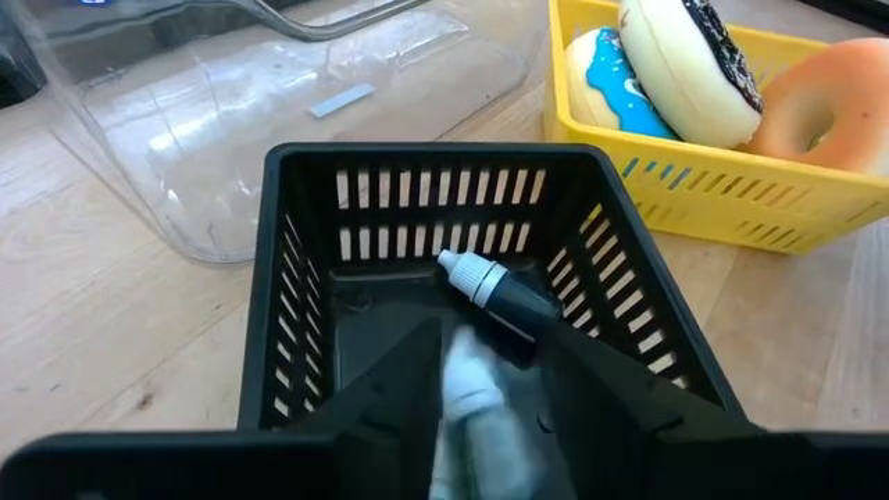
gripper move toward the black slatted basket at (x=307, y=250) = 56mm to the left, 6mm up, 43mm forward.
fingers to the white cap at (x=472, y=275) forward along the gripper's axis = 55mm.
